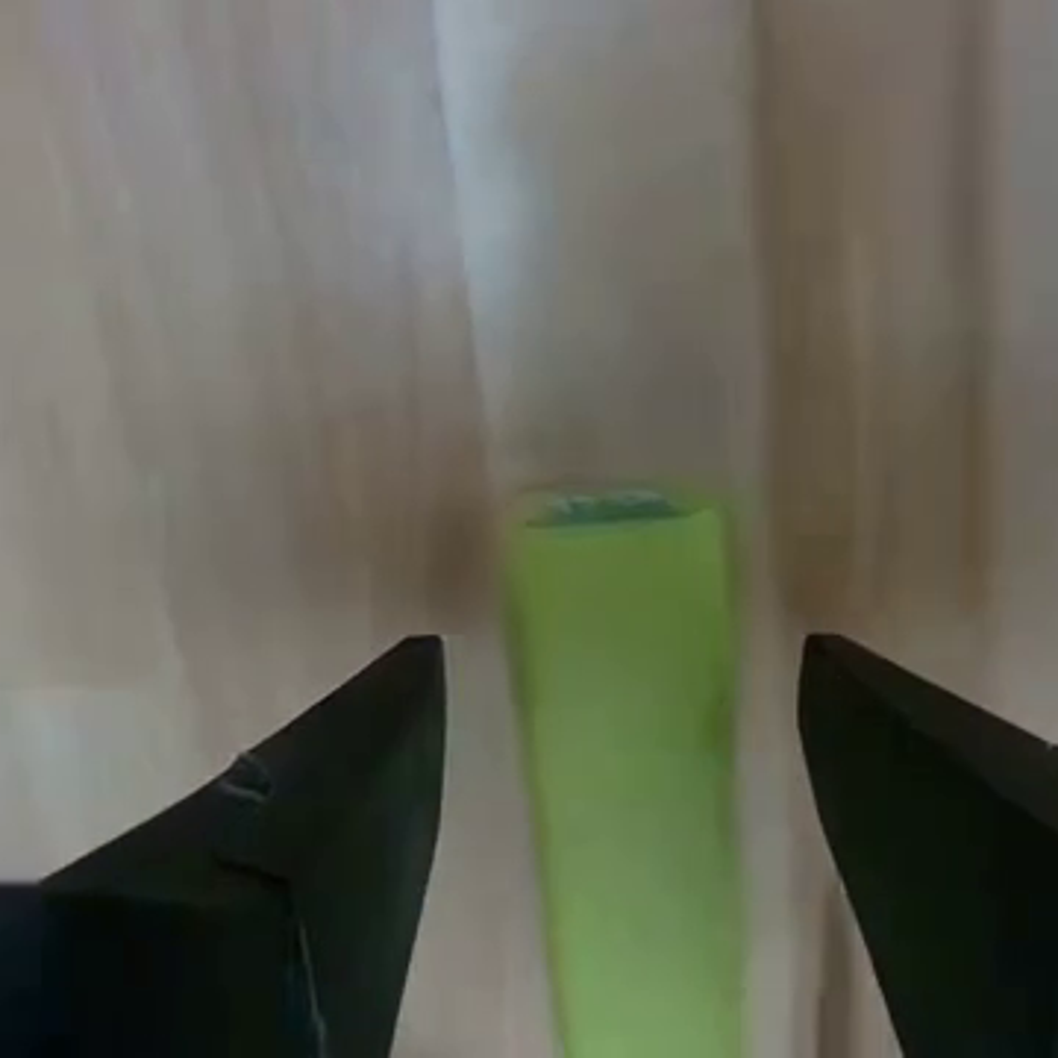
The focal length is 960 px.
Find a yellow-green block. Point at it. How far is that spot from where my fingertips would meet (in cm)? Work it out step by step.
Where the fingertips would meet: pixel (645, 686), depth ~ 10.9 cm
Yellow-green block: pixel (621, 733), depth ~ 10.9 cm
Ahead = object depth - fingertip depth = 10.9 - 10.9 = 0.0 cm
Right of the fingertips ~ -0.3 cm
Down from the fingertips ~ 0.5 cm
Distance = sqrt(ahead**2 + right**2 + down**2) = sqrt(0.0**2 + (-0.3)**2 + 0.5**2) = 0.6 cm
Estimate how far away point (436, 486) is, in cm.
11.6
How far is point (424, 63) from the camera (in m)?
0.102
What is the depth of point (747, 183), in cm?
10.3
